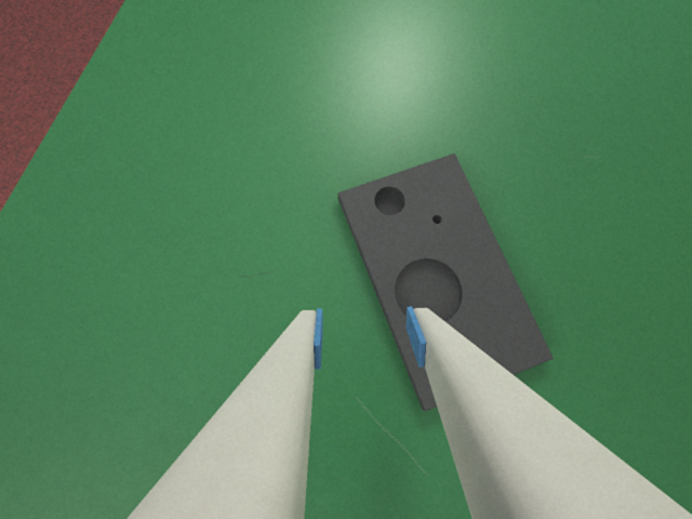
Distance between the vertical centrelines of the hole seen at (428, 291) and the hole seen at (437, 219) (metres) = 0.036
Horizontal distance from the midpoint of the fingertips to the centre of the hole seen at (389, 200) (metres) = 0.063
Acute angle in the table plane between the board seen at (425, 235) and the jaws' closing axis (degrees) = 71
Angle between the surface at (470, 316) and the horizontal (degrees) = 0
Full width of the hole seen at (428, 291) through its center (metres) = 0.032
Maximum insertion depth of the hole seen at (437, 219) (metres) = 0.004
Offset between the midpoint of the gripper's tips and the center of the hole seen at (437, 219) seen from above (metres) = 0.064
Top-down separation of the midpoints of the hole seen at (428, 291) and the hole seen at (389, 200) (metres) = 0.048
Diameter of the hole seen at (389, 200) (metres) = 0.015
